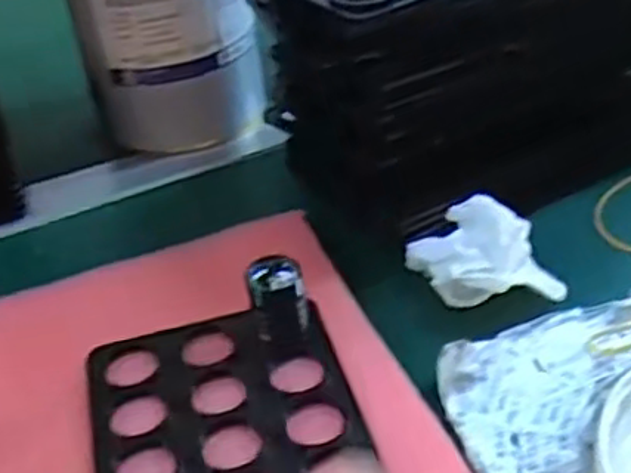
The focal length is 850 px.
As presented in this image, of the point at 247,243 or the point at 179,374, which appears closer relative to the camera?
the point at 179,374

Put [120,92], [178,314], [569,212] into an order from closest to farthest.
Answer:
[178,314]
[569,212]
[120,92]

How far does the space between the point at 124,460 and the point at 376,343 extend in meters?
0.110

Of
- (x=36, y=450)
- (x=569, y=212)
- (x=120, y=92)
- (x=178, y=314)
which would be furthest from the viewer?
(x=120, y=92)

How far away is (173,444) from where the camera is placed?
31.9 centimetres

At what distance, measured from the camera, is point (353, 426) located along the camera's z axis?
31.9 cm

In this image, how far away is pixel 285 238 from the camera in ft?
1.347

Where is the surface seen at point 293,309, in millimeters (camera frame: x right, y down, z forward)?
(-9, 30, 347)

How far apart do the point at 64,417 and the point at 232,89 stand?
0.242 m

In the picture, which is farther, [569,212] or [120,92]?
[120,92]

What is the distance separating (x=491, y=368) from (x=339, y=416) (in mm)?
68

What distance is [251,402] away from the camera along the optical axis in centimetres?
33.1

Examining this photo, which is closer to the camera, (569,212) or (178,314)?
(178,314)

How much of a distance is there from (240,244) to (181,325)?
2.33 inches

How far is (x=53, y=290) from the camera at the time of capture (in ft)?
1.314

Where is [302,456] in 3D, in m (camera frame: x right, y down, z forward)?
(-0.005, 0.079, 0.307)

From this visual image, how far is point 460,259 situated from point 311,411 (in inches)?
3.89

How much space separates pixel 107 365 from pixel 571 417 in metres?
0.186

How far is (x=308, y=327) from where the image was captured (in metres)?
0.355

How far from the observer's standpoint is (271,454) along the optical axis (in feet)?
1.023

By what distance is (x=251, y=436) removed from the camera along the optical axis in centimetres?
31.9

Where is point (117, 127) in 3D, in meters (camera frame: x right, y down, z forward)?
(-0.116, -0.064, 0.501)

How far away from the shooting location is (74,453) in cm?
31.8
